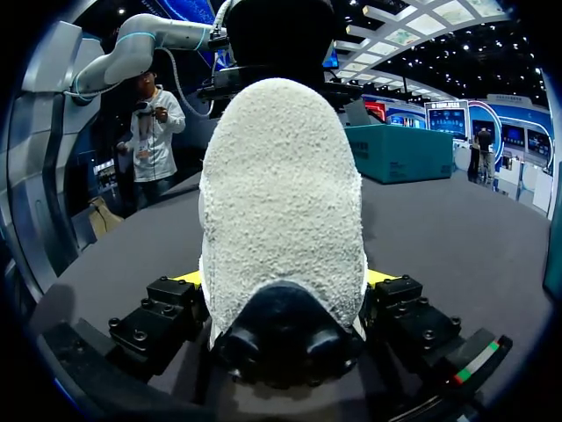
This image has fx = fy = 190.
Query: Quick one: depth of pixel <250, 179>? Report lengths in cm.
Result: 6.5
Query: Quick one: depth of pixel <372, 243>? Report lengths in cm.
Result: 18.6
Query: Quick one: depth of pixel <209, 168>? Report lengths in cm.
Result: 6.7
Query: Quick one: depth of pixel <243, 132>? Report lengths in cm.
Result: 6.5
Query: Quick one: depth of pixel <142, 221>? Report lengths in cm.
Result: 29.7
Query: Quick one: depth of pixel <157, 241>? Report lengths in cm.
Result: 22.0
